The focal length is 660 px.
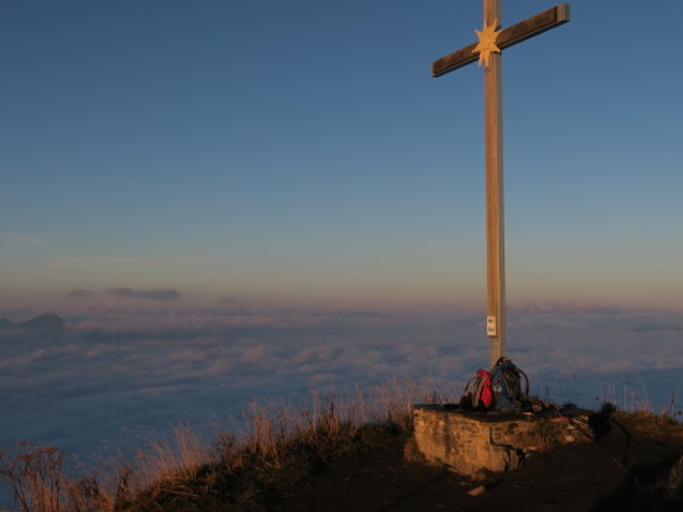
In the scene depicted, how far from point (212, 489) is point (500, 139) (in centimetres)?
697

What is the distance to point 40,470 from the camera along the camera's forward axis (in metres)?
9.11

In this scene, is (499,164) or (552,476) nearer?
(552,476)

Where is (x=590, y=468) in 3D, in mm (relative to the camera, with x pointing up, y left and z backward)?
(-2897, -3397, -8988)

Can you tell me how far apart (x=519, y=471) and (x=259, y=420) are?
434 centimetres

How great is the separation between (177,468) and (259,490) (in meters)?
1.50

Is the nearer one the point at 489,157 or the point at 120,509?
the point at 120,509

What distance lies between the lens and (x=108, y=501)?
346 inches

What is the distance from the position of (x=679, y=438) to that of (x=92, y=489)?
9.01 metres

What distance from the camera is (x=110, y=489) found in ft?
30.2

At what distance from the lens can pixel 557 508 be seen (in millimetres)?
7834

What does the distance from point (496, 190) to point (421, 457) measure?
437cm

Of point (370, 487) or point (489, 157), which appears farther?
point (489, 157)

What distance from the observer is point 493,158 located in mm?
10806

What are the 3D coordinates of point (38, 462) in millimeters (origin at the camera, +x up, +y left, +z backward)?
(-2790, 4090, -9159)

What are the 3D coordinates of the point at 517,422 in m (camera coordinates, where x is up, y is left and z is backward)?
(-2.37, -2.51, -9.43)

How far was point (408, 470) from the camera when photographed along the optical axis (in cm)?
975

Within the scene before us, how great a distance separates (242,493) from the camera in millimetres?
8981

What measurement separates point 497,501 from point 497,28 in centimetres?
740

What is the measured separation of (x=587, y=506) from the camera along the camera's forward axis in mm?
7798

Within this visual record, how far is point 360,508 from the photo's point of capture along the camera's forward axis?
8485 mm
